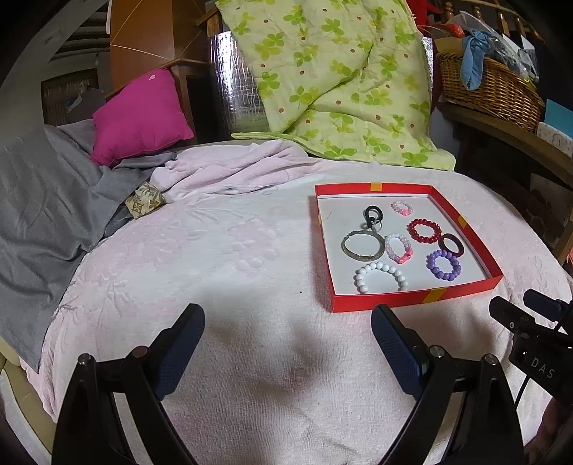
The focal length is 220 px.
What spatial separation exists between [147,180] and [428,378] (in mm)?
716

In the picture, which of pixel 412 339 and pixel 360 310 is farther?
pixel 360 310

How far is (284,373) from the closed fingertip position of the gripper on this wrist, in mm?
104

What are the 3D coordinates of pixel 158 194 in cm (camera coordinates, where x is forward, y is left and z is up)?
(52.8, 35.7, 14.3)

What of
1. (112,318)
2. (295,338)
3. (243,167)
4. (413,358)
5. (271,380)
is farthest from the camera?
(243,167)

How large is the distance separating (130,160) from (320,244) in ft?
2.19

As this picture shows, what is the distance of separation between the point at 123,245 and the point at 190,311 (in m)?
0.43

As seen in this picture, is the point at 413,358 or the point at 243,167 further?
the point at 243,167

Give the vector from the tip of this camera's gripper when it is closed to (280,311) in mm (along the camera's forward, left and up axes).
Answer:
(113, 6, -41)

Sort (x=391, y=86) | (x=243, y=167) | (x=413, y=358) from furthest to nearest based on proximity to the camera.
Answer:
(x=391, y=86) > (x=243, y=167) > (x=413, y=358)

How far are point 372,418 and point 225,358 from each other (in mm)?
156

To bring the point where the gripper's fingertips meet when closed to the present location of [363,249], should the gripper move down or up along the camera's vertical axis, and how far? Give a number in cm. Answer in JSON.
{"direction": "up", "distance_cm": 2.9}

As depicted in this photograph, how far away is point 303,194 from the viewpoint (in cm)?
46.6

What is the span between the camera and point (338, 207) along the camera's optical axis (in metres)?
0.39

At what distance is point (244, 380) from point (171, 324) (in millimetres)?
120

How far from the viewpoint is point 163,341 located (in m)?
0.07

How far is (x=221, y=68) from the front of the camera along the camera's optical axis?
736 mm

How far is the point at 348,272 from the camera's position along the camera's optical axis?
273mm

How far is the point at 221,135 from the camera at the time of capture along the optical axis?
0.95 meters

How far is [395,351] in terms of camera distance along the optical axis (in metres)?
0.08

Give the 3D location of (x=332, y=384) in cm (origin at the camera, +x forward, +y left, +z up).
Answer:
(17.3, -4.3, -13.0)

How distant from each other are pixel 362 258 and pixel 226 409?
9.61 inches

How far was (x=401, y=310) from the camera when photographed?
0.22 m

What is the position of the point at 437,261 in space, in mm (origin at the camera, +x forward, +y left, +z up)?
(266, -219, -23)

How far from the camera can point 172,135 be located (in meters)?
0.60

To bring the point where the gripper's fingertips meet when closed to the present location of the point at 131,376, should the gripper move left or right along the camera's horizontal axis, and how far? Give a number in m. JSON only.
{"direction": "left", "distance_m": 0.054}

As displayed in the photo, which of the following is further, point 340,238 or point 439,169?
point 439,169
